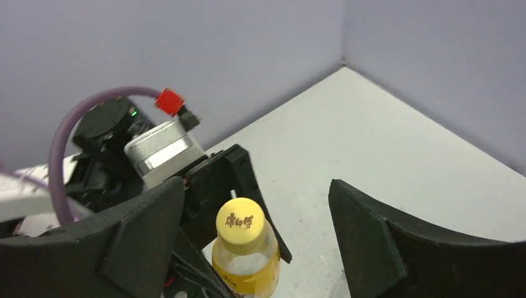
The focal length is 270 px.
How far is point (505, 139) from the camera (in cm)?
59.7
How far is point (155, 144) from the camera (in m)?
0.201
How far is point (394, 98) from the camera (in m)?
0.810
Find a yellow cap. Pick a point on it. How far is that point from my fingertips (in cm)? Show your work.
Where the fingertips would meet: at (255, 181), depth: about 14.9 cm
Yellow cap: at (240, 220), depth: about 16.6 cm
Ahead = object depth - fingertip depth = 16.6 - 14.9 = 1.7 cm
Right of the fingertips: about -1.0 cm
Down from the fingertips: about 2.6 cm
Total distance = sqrt(ahead^2 + right^2 + down^2) = sqrt(1.7^2 + (-1.0)^2 + 2.6^2) = 3.3 cm
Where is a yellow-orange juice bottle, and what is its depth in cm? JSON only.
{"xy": [245, 251], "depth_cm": 17.1}
